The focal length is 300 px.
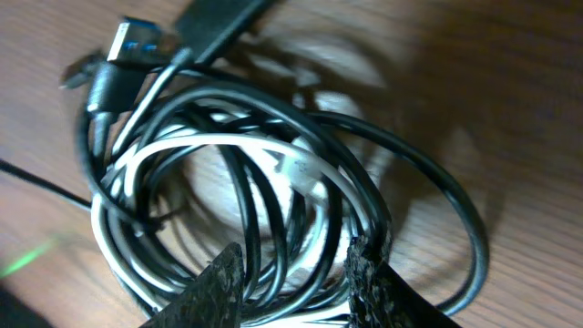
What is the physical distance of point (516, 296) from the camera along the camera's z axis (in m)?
0.101

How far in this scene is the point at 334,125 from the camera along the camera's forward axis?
9.0cm

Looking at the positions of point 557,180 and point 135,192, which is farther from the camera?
point 135,192

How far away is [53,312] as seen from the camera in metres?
0.286

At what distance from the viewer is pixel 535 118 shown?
0.078 metres

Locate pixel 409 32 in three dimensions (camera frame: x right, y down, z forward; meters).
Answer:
(0.033, -0.036, 0.081)

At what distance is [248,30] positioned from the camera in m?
0.097

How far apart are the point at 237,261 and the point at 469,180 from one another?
7.4cm

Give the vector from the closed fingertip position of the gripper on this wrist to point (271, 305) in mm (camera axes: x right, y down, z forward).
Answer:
(-6, 18, 14)

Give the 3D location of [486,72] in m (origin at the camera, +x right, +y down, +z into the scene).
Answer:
(0.053, -0.024, 0.078)

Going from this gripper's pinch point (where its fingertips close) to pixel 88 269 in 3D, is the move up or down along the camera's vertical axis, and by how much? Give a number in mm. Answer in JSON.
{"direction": "down", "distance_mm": 44}

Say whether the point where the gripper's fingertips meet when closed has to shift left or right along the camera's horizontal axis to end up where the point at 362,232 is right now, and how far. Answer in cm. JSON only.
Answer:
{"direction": "right", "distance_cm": 2.2}

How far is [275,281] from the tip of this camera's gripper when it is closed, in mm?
11

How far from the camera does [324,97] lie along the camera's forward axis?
9.7cm

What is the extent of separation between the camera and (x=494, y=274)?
0.330 feet

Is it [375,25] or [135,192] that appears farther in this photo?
[135,192]

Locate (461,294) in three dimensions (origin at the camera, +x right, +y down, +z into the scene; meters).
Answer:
(0.057, 0.043, 0.097)

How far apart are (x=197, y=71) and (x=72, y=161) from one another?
0.120 meters

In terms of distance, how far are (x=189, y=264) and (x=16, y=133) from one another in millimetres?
132

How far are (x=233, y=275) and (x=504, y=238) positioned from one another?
0.282 ft

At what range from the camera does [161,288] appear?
126 millimetres

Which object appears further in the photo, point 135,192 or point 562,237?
point 135,192

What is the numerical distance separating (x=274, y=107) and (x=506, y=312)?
0.110 m

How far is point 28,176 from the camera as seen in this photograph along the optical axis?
0.190 m

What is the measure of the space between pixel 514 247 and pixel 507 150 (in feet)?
0.111
